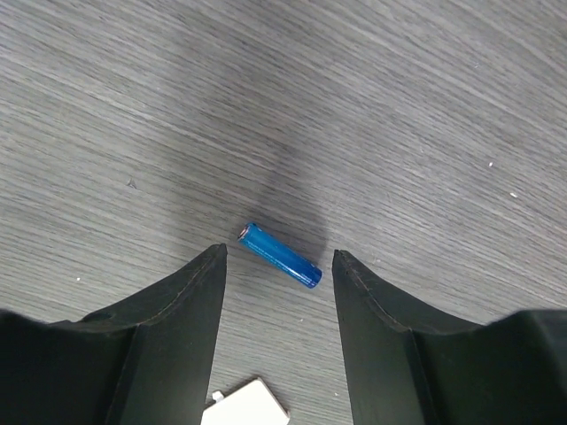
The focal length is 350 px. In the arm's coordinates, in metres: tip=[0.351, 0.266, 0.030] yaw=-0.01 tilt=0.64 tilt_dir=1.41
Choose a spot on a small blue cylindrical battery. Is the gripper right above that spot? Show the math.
Small blue cylindrical battery: at (252, 236)
Where the gripper would land: (277, 250)
Offset right in the image ~ -0.010 m
Offset up in the image ~ 0.006 m
Image right, in the arm's axes = (cos(yaw), sin(yaw)) = (cos(-0.01), sin(-0.01)) = (1.000, -0.010)
Image up, in the arm's axes = (-sin(yaw), cos(yaw)) = (0.010, 1.000)
Move = offset right * image right + offset up * image up = -0.010 * (1.000, -0.010) + 0.006 * (0.010, 1.000) = (-0.010, 0.006) m
Goal = tip + move = (0.351, 0.266) + (-0.010, 0.006) = (0.341, 0.272) m
Distance to move = sqrt((-0.010)**2 + 0.006**2) = 0.012 m
Lined up (within 0.02 m)? 0.012 < 0.02, so yes
